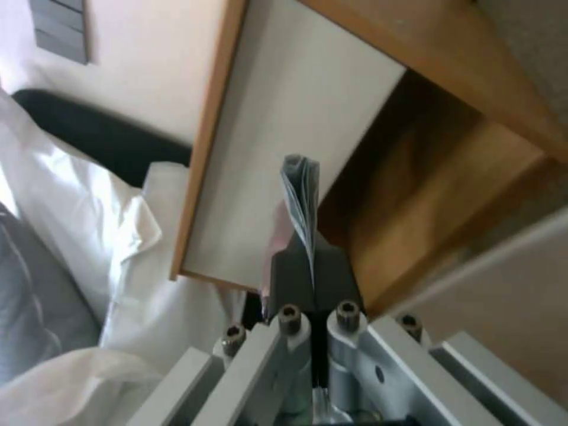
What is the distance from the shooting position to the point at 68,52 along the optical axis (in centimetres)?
58.5

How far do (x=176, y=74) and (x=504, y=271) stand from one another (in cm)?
64.0

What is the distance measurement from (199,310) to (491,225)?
49.3 cm

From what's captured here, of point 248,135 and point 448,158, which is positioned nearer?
point 248,135

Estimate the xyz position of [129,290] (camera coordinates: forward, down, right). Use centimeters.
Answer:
(52.2, 10.6, -28.0)

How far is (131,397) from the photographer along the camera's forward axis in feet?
1.25

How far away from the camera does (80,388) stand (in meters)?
0.34

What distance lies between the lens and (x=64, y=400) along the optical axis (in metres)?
0.33

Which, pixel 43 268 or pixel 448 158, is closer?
pixel 448 158

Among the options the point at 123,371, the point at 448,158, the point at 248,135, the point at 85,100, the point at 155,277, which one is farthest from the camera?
the point at 85,100

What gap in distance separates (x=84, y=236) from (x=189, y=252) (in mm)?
316

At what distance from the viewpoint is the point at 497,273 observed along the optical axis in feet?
0.58

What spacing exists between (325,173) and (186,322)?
0.33 m

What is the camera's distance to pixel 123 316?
0.50m

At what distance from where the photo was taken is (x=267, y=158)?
1.077ft

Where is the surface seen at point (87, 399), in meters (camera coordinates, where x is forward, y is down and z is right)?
(0.331, 0.162, -0.226)

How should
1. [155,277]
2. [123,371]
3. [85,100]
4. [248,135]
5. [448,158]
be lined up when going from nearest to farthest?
[248,135] < [123,371] < [448,158] < [155,277] < [85,100]

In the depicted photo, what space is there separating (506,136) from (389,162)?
225mm

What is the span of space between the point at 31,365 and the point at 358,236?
2.115 ft

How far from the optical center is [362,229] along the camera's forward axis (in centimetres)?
63.9

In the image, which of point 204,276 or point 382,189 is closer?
point 204,276

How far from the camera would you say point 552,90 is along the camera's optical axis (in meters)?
0.41

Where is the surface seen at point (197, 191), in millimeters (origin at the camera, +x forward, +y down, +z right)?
(333, -18, -99)
